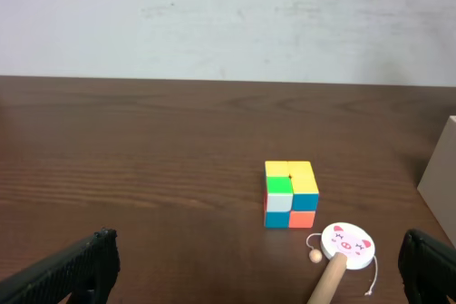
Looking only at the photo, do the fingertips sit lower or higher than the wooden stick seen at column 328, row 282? The fingertips are higher in the photo.
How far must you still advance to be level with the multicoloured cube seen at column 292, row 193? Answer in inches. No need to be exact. 6 in more.
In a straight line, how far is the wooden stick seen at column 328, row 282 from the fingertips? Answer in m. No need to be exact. I'd put it at 0.18 m.
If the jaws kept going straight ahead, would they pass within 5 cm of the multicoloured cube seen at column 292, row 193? No.
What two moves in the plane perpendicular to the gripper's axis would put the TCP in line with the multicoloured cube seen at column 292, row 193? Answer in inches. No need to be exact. Shift 1 in to the right and 4 in down.
